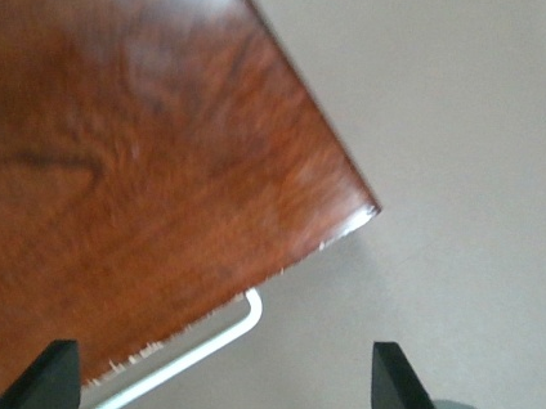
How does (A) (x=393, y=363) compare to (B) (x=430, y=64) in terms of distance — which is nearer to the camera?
(A) (x=393, y=363)

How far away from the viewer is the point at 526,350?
503mm

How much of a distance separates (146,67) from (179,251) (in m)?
0.098

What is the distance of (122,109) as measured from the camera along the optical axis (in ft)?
0.836

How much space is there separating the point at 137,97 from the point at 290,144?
0.083m

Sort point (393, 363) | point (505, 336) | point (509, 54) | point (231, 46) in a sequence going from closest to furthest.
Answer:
point (393, 363) → point (231, 46) → point (509, 54) → point (505, 336)

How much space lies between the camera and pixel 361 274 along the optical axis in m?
0.489

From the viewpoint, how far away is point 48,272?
26.7 cm

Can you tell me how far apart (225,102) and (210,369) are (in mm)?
329

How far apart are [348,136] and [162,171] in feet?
0.823

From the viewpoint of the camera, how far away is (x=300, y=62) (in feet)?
1.508

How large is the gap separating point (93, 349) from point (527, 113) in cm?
42.3

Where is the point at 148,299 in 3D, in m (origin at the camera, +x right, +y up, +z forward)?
(-0.067, -0.051, 0.270)

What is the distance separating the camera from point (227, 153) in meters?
0.259

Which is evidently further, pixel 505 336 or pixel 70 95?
pixel 505 336

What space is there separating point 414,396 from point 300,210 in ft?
0.490

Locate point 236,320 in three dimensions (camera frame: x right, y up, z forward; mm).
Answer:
(-36, -114, 494)

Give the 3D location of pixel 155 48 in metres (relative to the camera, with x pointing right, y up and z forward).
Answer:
(-0.061, 0.080, 0.251)

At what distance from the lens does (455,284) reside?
0.492 meters

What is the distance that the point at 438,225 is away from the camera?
0.484 m

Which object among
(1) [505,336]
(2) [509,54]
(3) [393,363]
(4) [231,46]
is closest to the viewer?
(3) [393,363]

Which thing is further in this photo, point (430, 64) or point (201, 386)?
point (201, 386)

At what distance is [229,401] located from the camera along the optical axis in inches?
19.90
